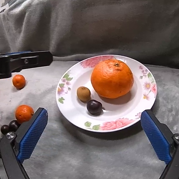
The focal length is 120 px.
width of the brown longan-like fruit at pixel (x=83, y=93) in scene ... 1.0 inches
the grey blanket at pixel (x=92, y=160) z distance from camera ... 5.7 inches
